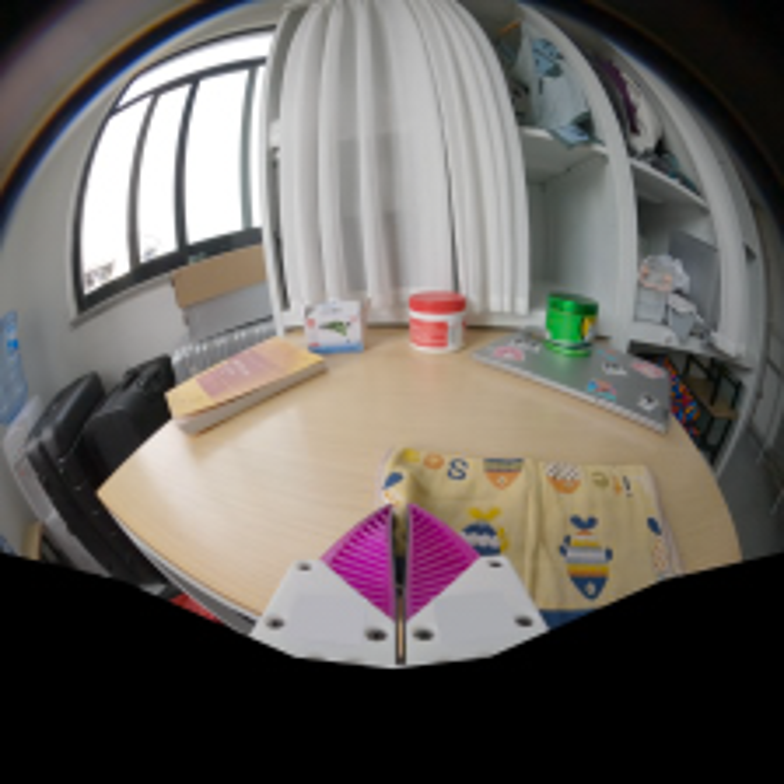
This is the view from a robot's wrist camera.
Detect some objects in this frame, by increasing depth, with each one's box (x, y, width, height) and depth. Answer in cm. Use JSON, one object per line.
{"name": "yellow patterned cloth", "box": [378, 448, 301, 178], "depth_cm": 17.4}
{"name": "gray laptop", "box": [472, 329, 200, 105], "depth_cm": 34.9}
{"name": "green container", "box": [546, 290, 52, 67], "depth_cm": 40.1}
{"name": "yellow book", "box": [168, 336, 158, 98], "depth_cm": 45.5}
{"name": "white jar with red lid", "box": [410, 290, 56, 64], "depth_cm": 47.3}
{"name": "small white box", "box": [304, 298, 64, 56], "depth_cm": 51.9}
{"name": "cardboard box", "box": [172, 245, 101, 95], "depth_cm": 78.6}

